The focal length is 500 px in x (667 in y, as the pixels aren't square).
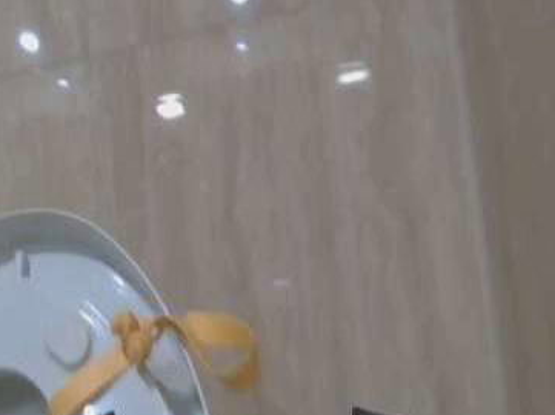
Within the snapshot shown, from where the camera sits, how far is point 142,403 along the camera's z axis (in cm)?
34.0

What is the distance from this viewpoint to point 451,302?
666mm

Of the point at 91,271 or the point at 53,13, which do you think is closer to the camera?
the point at 91,271

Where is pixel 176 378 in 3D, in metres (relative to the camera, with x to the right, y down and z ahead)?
(-0.073, 0.092, 0.345)

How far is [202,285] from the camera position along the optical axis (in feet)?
2.182

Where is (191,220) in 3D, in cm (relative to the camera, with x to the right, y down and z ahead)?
(-11.8, 1.3, 67.5)

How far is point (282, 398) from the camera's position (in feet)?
2.132

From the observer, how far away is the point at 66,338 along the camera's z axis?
359 mm

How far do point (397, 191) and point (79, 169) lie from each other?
43.3 centimetres

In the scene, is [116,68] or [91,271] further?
[116,68]

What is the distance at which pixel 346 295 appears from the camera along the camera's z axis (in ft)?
2.191

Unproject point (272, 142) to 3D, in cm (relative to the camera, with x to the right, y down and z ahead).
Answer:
(-0.8, -6.5, 68.7)

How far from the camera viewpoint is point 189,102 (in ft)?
2.261

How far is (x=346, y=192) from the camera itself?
683 mm

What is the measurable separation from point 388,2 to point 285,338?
0.363 meters

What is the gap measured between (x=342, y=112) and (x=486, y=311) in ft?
0.873

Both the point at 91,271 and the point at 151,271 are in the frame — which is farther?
the point at 151,271

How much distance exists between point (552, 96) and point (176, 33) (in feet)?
1.482

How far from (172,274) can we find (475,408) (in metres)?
0.412

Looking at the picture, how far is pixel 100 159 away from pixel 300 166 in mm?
276

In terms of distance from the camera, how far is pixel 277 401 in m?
0.649
